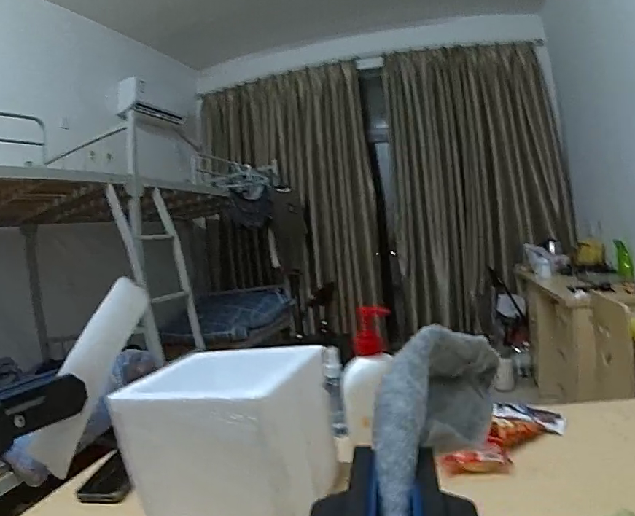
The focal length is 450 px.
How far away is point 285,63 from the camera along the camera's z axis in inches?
162.22

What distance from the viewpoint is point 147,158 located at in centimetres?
364.3

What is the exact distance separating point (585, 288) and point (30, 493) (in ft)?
8.352

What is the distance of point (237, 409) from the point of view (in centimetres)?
33.3

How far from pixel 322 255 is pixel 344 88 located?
1.554 meters

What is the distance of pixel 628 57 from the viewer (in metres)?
1.732

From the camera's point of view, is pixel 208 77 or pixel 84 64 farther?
pixel 208 77

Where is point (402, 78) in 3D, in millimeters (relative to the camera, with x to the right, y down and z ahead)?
(686, -1633, 3740)

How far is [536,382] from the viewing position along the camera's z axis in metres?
2.519

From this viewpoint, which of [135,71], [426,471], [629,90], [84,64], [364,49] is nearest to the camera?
[426,471]

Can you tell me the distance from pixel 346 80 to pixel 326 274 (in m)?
1.801

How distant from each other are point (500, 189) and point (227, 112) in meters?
2.677

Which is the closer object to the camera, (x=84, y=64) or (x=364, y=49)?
(x=84, y=64)

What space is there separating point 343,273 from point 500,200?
1.489m

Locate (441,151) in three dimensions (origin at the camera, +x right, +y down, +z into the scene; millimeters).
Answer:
(1012, -927, 3639)

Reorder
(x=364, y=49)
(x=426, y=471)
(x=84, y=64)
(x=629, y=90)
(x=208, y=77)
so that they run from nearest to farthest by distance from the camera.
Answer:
1. (x=426, y=471)
2. (x=629, y=90)
3. (x=84, y=64)
4. (x=364, y=49)
5. (x=208, y=77)

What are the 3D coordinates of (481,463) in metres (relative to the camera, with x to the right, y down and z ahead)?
(0.178, 0.223, 0.431)

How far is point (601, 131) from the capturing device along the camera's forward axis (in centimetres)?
238.0

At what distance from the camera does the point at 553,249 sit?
9.927 ft

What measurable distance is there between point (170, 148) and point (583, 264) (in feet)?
11.688

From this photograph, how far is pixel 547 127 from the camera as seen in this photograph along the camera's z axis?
335.2 cm

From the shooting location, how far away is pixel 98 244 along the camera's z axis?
3038mm
